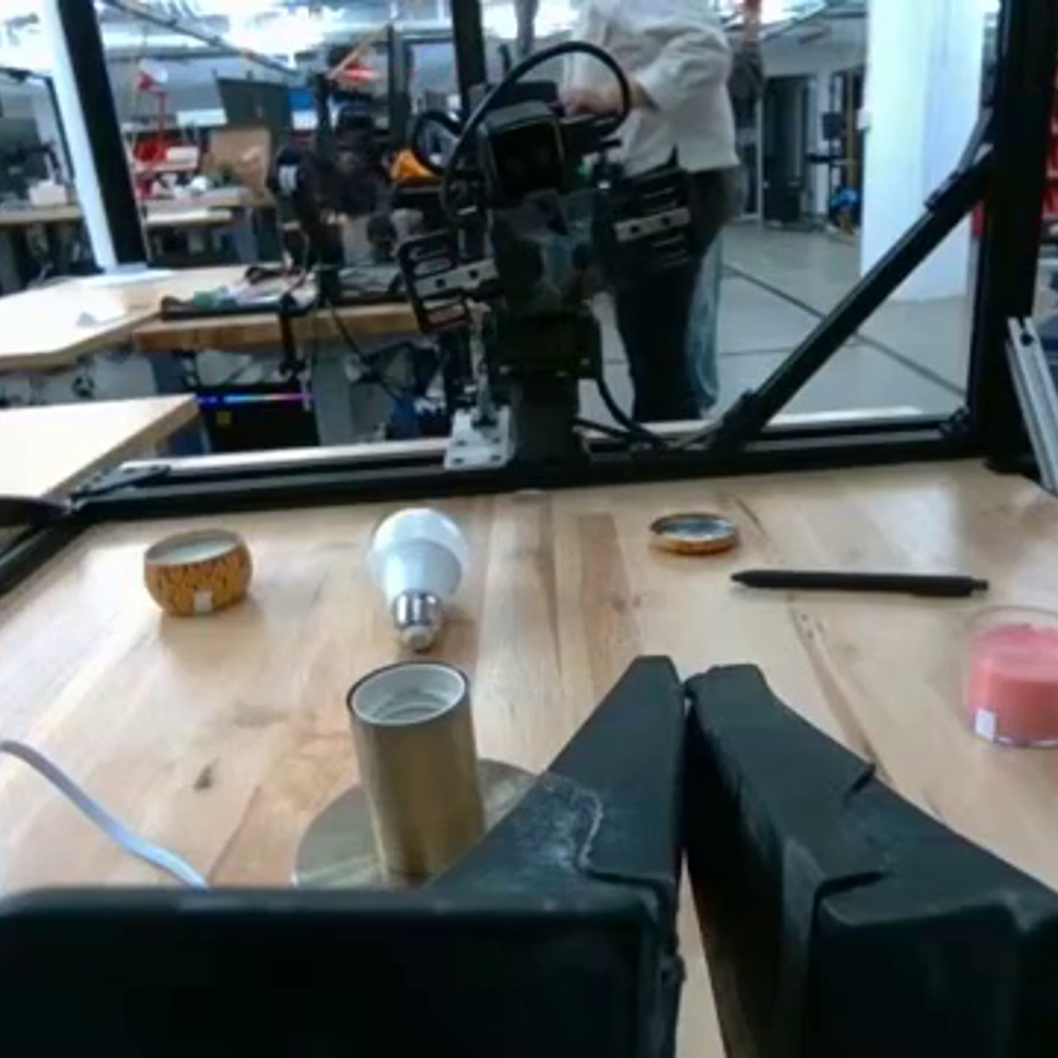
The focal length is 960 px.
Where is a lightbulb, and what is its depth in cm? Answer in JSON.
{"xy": [421, 548], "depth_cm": 52.5}
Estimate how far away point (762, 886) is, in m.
0.071
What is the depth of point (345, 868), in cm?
35.3
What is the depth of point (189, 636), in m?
0.545
